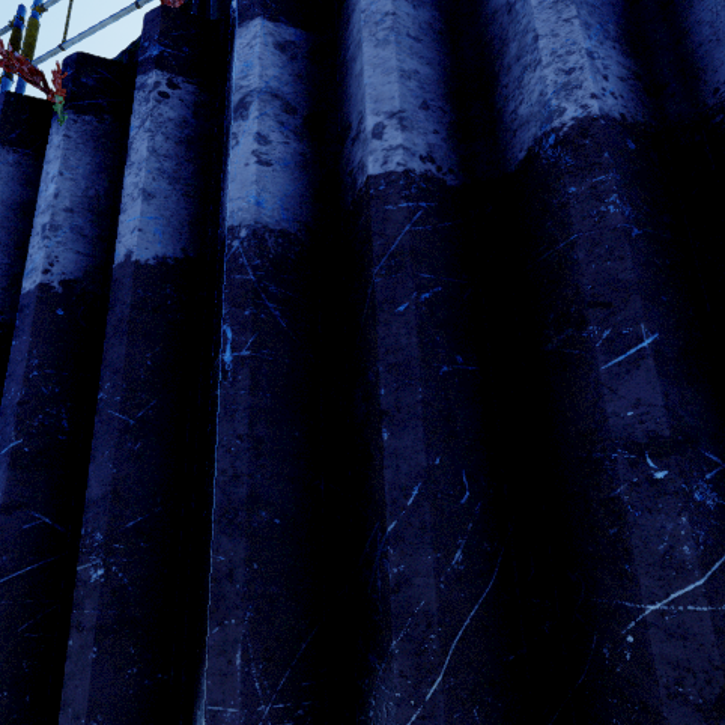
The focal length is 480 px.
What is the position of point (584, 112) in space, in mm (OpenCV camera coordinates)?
(549, -613, 1226)

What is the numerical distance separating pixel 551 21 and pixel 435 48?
15.5 inches

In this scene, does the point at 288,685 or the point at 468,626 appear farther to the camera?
the point at 288,685

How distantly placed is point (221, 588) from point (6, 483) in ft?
3.27

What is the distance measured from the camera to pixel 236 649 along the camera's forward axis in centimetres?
114

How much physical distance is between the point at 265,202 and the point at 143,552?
3.81 ft

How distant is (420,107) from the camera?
1505 millimetres

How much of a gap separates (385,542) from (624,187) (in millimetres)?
1000

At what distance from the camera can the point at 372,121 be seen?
1498 millimetres

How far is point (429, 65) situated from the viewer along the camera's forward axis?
5.20 ft

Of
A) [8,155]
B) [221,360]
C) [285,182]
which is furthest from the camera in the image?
[8,155]

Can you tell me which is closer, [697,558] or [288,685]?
[697,558]

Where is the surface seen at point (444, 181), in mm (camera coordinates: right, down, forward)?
(240, -520, 1435)

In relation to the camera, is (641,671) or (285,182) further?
(285,182)

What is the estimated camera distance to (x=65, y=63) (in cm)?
237

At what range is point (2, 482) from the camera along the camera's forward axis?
1672mm

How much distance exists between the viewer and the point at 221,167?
193 centimetres

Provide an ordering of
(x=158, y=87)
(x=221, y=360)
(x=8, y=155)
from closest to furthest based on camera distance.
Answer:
(x=221, y=360) → (x=158, y=87) → (x=8, y=155)

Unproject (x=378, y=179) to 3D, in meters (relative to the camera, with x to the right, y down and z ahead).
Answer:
(0.05, -0.52, 1.42)

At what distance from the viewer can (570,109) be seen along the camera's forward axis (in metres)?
1.24

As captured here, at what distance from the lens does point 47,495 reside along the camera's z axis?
1.69 meters

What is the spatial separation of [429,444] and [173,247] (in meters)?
1.25

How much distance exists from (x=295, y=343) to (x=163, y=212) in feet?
2.70
